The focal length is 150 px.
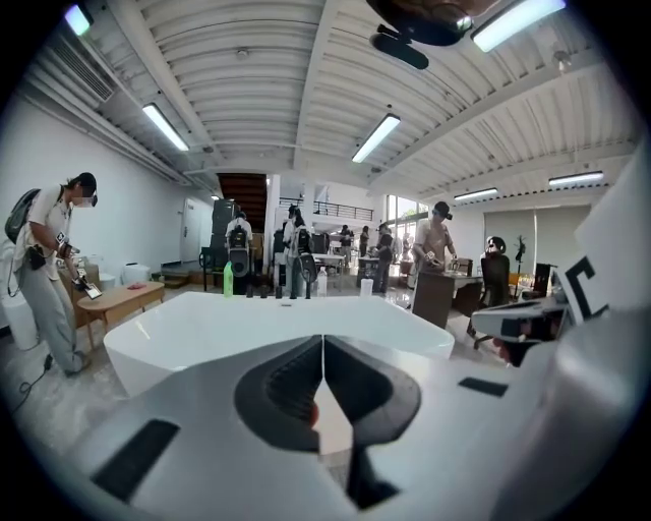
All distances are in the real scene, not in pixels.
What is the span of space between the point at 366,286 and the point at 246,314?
32.54 inches

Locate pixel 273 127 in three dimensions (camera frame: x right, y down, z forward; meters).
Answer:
(-0.794, -2.108, 1.918)

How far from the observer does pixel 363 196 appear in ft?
21.168

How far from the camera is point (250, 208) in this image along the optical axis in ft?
12.856

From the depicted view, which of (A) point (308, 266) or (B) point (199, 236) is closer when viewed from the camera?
(A) point (308, 266)

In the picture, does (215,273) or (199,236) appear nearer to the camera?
(215,273)

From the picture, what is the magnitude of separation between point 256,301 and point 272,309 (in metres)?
0.144

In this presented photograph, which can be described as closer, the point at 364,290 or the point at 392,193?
the point at 364,290

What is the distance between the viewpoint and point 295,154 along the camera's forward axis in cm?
249.8

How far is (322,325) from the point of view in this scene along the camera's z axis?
2.475 ft

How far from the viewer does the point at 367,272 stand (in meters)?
3.688

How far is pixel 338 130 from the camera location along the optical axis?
1995 millimetres

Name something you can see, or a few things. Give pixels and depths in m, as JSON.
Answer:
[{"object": "bathtub", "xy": [203, 326], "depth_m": 0.576}]

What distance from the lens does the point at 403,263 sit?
13.233ft

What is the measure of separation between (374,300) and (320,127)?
2.546 meters

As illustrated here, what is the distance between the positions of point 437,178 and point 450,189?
0.546 meters

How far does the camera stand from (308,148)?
2.319 meters

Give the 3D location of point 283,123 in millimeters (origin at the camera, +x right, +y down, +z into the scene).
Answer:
(-612, -2099, 1848)
